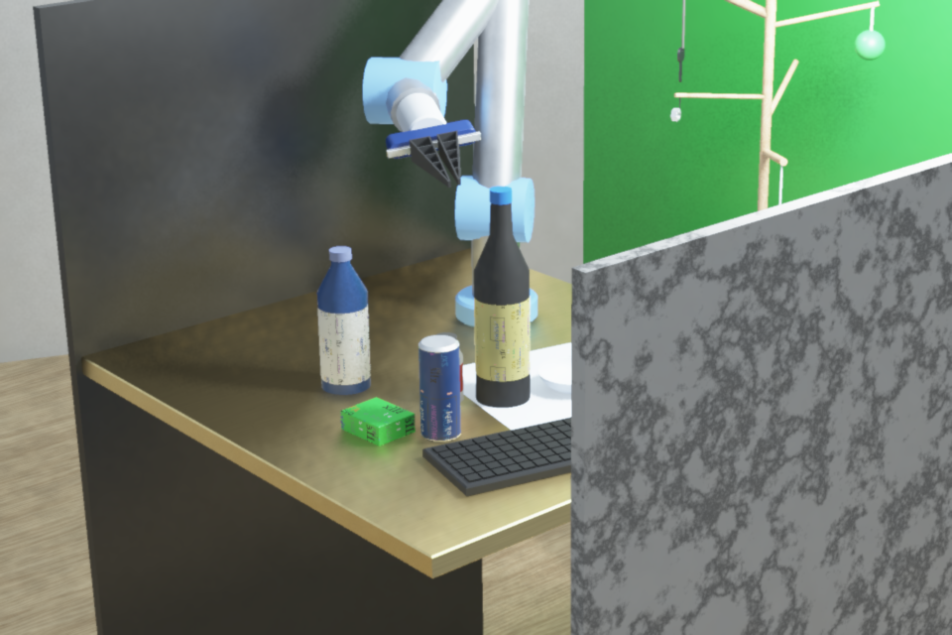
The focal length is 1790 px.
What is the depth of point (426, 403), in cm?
234.0
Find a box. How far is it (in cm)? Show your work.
Pixel: (378, 421)
Opposite edges: (347, 408), (407, 434)
Span in pixels = sqrt((407 - 347)^2 + (434 - 408)^2) = 65 px
Real span: about 8.9 cm
Distance = focal length * real span / span in pixels = 1790 * 8.9 / 65 = 245.1 cm
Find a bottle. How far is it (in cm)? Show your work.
Pixel: (343, 327)
Opposite edges: (340, 246), (346, 394)
Span in pixels = sqrt((346 - 340)^2 + (394 - 246)^2) = 148 px
Real span: about 21.0 cm
Distance = focal length * real span / span in pixels = 1790 * 21.0 / 148 = 254.0 cm
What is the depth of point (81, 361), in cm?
266.7
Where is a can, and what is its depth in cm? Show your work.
Pixel: (439, 388)
Opposite edges: (438, 335), (440, 441)
Span in pixels = sqrt((440 - 438)^2 + (441 - 335)^2) = 106 px
Real span: about 14.0 cm
Distance = focal length * real span / span in pixels = 1790 * 14.0 / 106 = 236.4 cm
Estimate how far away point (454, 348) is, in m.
2.318
